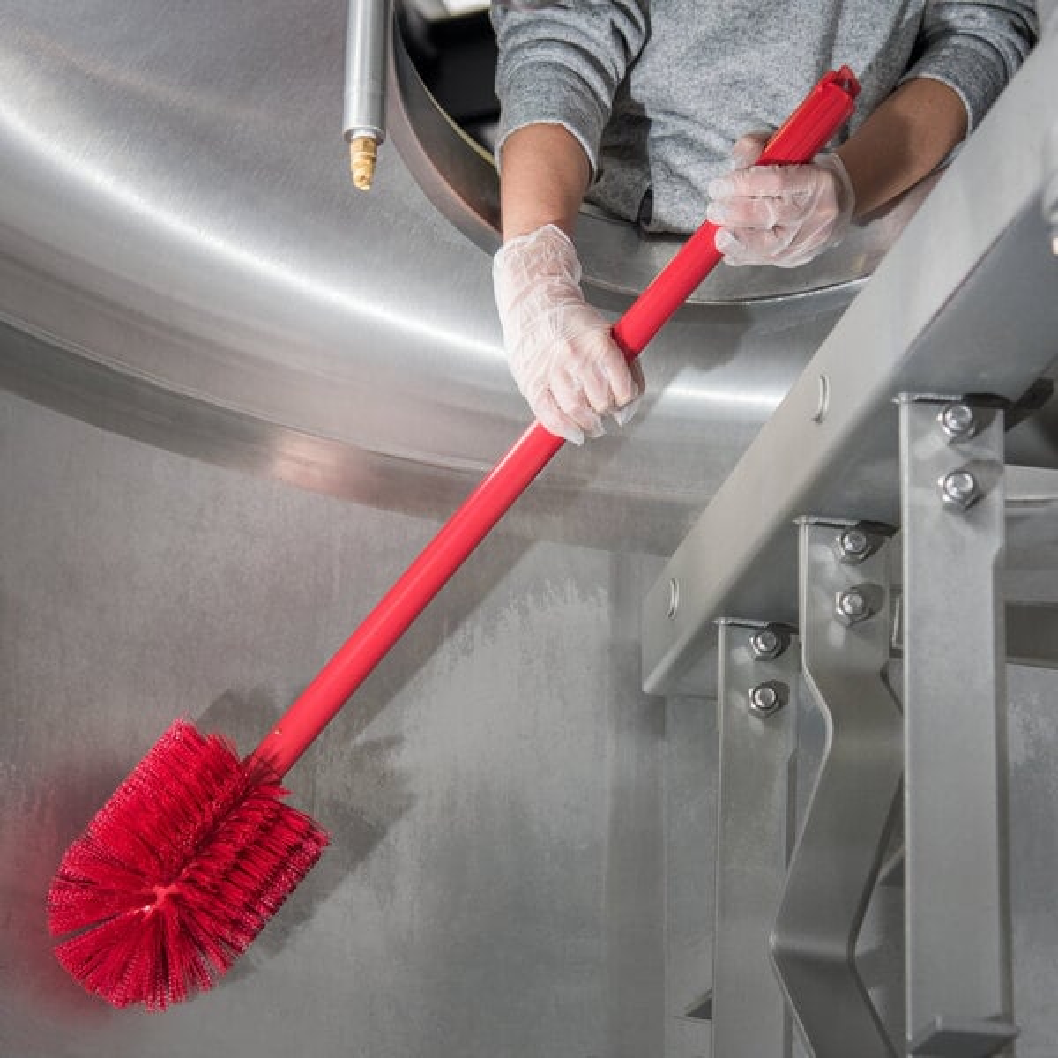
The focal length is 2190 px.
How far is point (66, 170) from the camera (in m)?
1.469
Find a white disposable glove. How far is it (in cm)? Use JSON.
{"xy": [559, 339], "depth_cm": 139.6}
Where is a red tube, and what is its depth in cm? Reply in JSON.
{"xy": [529, 454], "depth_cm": 144.2}
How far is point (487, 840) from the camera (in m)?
1.554
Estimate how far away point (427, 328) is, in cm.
159.0
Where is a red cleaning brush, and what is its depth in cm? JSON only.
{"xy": [231, 808], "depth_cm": 142.8}
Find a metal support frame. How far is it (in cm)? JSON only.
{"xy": [953, 730], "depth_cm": 116.2}
